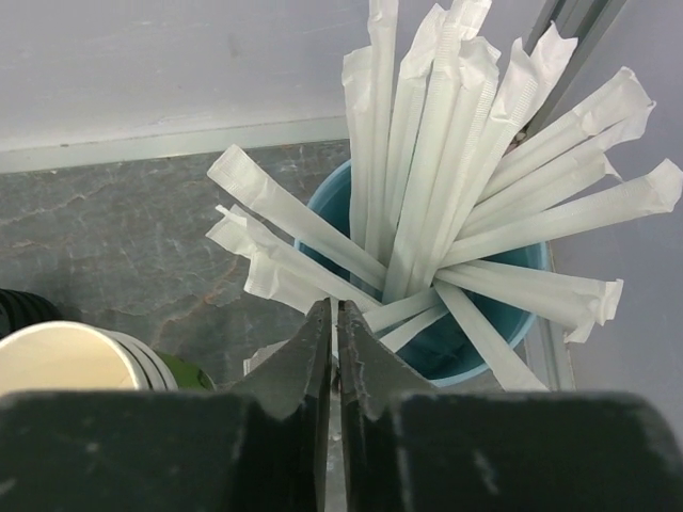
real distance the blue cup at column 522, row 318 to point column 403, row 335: 0.052m
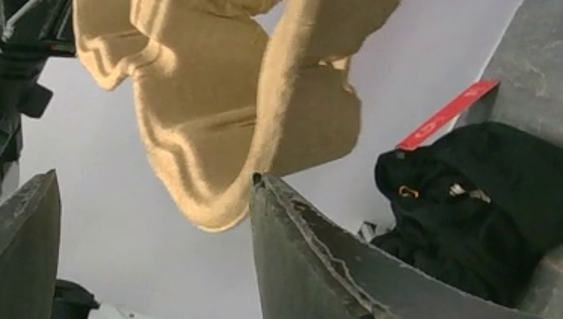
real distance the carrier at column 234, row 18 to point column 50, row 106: 0.686m
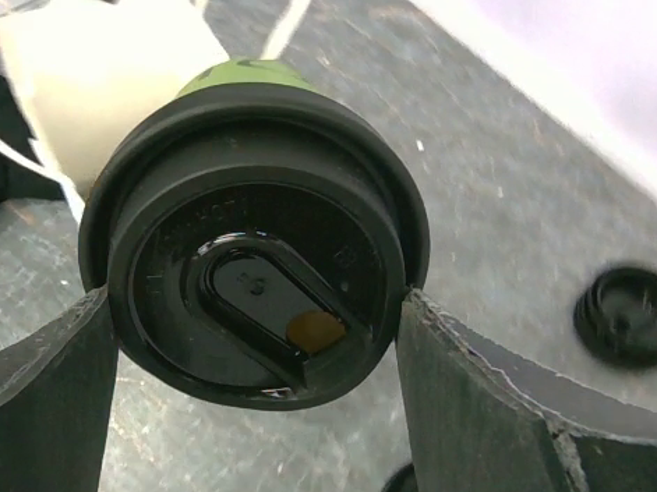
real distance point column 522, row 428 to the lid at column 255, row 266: 0.077m
